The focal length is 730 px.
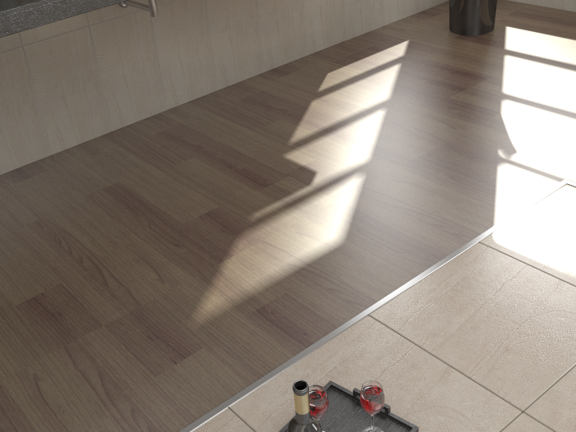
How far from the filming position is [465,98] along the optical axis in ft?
10.8

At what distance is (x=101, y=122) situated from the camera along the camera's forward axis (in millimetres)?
3232

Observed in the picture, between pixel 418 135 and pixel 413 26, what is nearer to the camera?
pixel 418 135

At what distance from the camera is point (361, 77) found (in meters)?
3.60

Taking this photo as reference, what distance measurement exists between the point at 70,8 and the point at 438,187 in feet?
4.72

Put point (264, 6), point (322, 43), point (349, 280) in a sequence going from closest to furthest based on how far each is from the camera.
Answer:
1. point (349, 280)
2. point (264, 6)
3. point (322, 43)

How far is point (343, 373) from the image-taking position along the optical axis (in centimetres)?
191

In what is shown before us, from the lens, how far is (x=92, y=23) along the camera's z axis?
303cm

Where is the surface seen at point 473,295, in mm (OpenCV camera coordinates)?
(529, 226, 2141)

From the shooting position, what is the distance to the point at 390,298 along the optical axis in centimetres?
215

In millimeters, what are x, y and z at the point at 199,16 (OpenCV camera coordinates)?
(-416, -937, 3373)

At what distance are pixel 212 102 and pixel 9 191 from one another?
42.5 inches

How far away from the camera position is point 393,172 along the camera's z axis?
278 centimetres

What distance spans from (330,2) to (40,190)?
1.91 meters

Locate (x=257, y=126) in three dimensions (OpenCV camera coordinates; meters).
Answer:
(-0.14, -0.40, 3.22)

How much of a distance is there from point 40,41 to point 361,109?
141 cm

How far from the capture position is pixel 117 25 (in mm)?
3110

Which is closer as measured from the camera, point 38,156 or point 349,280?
point 349,280

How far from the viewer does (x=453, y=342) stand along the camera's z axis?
1985 millimetres

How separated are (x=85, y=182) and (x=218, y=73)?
3.32 ft

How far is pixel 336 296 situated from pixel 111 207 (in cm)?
100

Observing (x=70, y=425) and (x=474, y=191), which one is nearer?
(x=70, y=425)

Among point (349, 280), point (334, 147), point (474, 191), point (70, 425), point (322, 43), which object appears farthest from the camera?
point (322, 43)
